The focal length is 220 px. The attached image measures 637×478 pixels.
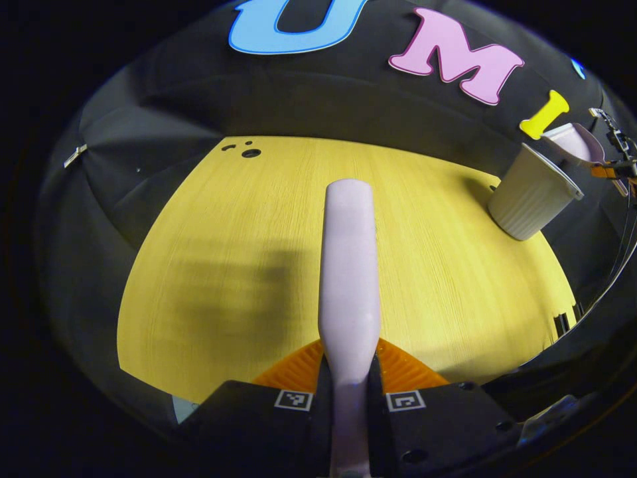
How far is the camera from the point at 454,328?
0.838 ft

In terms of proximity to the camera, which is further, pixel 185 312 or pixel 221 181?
pixel 221 181

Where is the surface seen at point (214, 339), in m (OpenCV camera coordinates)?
(-0.146, 0.151, 0.234)

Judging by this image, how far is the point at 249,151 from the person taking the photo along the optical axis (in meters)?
0.530

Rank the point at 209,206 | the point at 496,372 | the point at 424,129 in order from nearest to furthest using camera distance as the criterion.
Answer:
the point at 496,372, the point at 209,206, the point at 424,129

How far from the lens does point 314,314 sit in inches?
10.67

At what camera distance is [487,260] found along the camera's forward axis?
1.136 ft

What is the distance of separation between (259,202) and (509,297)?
0.562m

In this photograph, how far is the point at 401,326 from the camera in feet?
0.859

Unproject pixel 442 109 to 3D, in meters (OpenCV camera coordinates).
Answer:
(0.334, -0.429, 0.419)

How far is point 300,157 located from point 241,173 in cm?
15.8

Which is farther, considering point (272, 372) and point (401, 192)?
point (401, 192)

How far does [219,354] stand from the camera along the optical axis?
22.1 centimetres

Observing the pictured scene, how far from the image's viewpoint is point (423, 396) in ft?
0.181

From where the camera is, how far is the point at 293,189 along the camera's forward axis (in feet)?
1.409

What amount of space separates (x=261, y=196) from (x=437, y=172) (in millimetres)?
511

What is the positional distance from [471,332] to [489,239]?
273 mm

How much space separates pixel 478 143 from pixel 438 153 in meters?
0.156

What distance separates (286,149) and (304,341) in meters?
0.528

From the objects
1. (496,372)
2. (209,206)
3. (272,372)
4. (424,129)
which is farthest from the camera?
(424,129)

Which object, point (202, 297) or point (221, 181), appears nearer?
point (202, 297)

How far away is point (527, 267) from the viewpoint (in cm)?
33.9

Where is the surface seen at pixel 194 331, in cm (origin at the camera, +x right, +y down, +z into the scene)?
(-18.1, 14.3, 23.6)
